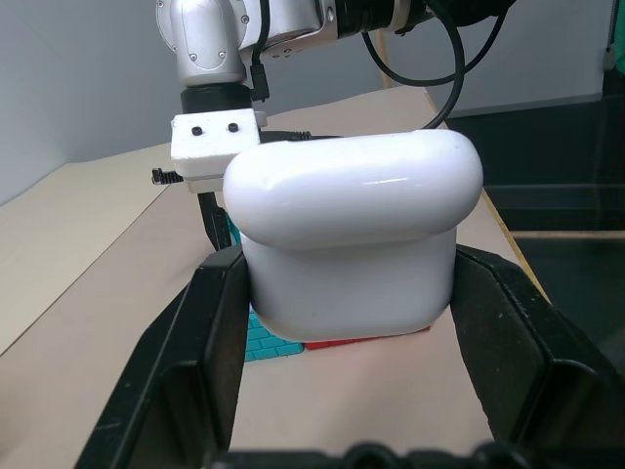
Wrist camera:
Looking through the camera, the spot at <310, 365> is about 21.0 cm away.
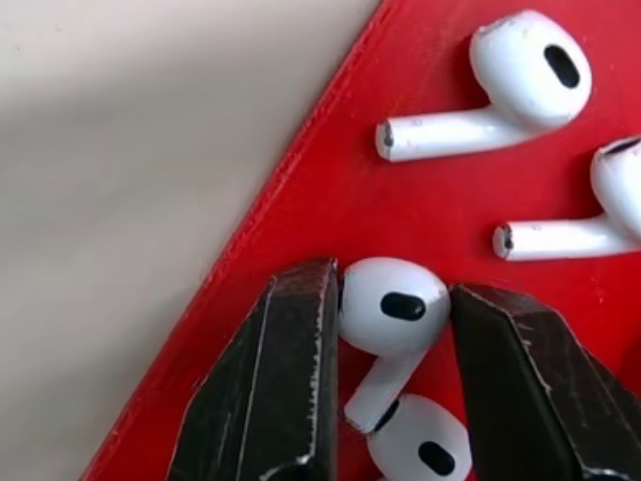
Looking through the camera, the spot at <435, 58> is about 9.2 cm away.
